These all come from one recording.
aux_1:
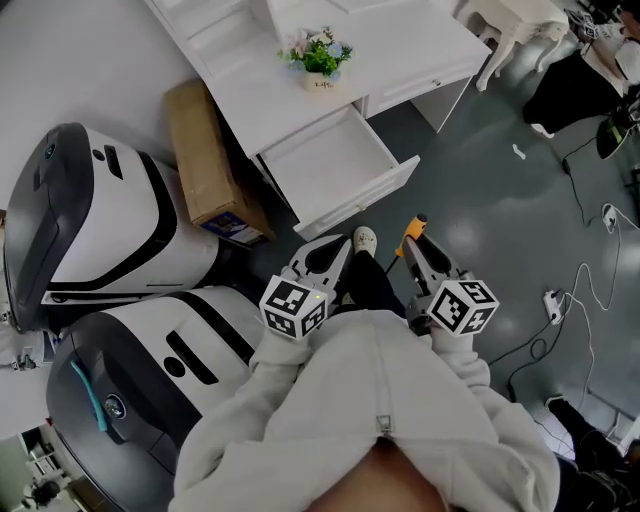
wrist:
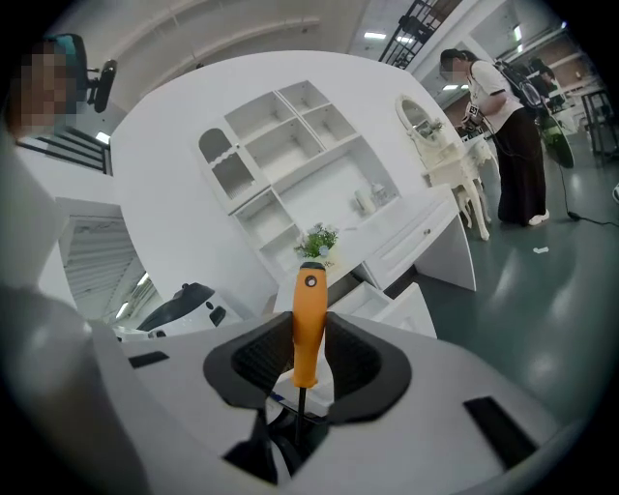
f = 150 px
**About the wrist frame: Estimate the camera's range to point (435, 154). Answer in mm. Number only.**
1125

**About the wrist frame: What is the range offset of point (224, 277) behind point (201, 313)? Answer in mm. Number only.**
416

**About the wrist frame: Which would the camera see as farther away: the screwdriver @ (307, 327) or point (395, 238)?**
point (395, 238)

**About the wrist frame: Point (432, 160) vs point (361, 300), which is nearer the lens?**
point (361, 300)

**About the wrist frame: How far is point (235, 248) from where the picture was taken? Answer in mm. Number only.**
1007

